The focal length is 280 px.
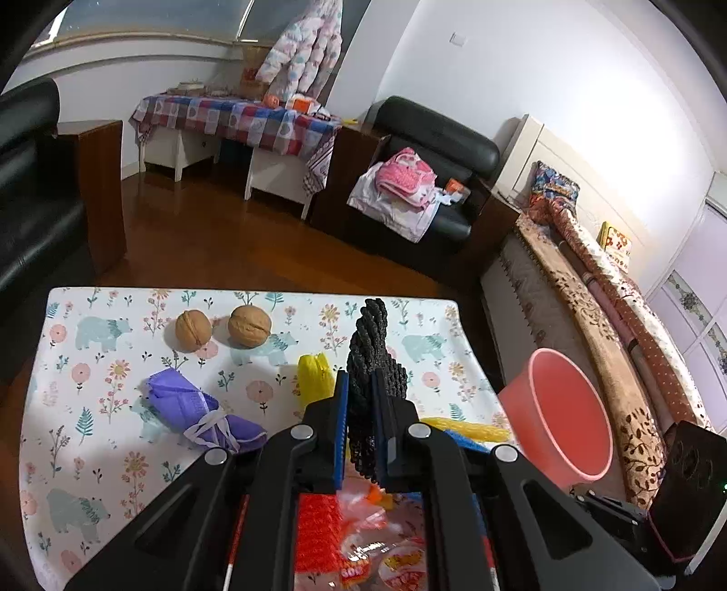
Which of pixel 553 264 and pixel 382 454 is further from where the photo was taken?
pixel 553 264

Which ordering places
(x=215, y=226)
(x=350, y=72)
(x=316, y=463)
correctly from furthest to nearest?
1. (x=350, y=72)
2. (x=215, y=226)
3. (x=316, y=463)

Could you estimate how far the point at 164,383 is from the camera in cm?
16.2

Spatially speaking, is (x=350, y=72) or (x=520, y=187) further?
(x=520, y=187)

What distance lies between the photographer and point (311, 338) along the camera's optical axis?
27.5cm

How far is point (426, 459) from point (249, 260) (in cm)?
112.7

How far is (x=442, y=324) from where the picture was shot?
14.20 inches

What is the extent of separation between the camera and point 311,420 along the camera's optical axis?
0.087m

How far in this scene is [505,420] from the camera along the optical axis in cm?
27.4

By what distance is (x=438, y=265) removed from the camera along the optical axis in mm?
1334

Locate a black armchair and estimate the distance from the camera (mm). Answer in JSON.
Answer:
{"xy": [427, 150], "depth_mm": 1415}

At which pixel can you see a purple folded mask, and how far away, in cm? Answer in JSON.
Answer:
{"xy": [200, 412], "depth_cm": 15.9}

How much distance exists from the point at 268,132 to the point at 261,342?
123.8 cm

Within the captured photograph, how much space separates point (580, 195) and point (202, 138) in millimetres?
2542

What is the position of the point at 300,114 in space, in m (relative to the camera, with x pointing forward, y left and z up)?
(1.055, 0.281, 0.903)

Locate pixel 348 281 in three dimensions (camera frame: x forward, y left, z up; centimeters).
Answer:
(117.6, 5.2, 11.5)

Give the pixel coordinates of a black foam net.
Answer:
(370,364)

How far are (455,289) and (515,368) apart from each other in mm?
619

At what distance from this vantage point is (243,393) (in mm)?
208

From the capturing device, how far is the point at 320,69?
1.139 meters

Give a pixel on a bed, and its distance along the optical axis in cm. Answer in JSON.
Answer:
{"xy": [591, 282], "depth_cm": 87.4}

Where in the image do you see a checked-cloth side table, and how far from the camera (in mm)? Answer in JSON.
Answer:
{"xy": [236, 114], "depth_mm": 1009}
